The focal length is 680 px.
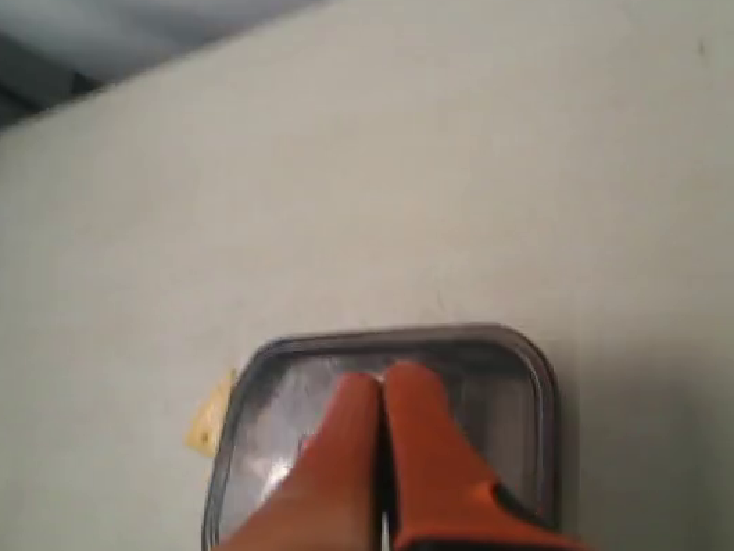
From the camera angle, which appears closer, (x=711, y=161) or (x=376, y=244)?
(x=711, y=161)

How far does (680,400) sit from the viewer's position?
14.39 inches

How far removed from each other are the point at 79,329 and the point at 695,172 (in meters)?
0.61

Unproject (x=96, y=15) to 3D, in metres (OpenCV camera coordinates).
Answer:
(-0.365, -0.351, 0.922)

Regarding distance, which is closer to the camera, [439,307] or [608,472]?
[608,472]

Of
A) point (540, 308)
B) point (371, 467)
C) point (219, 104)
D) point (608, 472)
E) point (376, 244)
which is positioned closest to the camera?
point (371, 467)

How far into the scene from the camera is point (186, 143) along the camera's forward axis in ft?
2.46

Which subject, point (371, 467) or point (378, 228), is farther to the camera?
point (378, 228)

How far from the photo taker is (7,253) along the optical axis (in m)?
0.90

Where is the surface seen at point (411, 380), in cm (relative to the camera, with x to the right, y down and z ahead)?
(0.7, 1.7, 11.1)

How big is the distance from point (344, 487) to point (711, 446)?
32.7cm

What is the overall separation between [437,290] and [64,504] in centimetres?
41.1

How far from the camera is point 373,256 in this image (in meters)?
0.53

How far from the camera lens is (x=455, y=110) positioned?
53.9cm

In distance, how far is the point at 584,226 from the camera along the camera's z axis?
0.43m

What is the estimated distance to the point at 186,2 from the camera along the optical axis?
2.745 ft

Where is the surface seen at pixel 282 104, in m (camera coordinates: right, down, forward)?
(-0.084, -0.170, 0.677)

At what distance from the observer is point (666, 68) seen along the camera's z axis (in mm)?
445

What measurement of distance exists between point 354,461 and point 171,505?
52.4 centimetres

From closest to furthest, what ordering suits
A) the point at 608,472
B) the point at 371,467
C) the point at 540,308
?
the point at 371,467, the point at 608,472, the point at 540,308

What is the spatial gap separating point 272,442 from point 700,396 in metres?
0.26

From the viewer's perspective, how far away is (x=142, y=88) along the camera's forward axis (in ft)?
2.79

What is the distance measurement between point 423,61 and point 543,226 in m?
0.21
